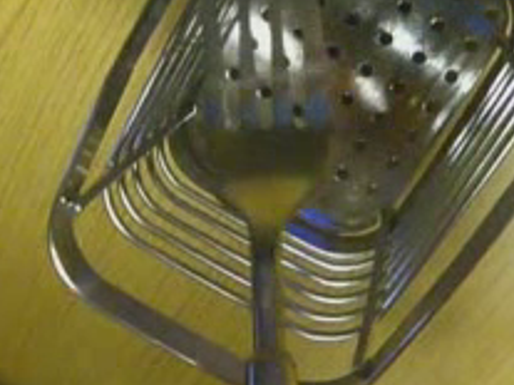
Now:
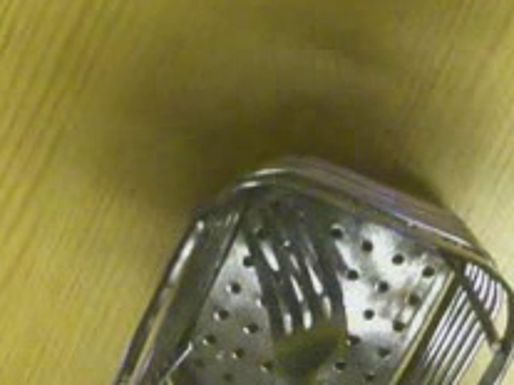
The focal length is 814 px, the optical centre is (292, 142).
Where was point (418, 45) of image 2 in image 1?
out of view
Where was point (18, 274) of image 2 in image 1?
[12, 35]
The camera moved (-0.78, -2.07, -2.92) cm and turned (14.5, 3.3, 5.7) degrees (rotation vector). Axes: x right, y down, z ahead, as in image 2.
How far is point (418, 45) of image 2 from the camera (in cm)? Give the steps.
Match in image 1: out of view, so can't triangulate
Estimated depth ≈ 26.2 cm
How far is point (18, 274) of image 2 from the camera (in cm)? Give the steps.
Match in image 1: (12, 35)
Lens distortion: too large to triangulate
Estimated depth ≈ 27.9 cm
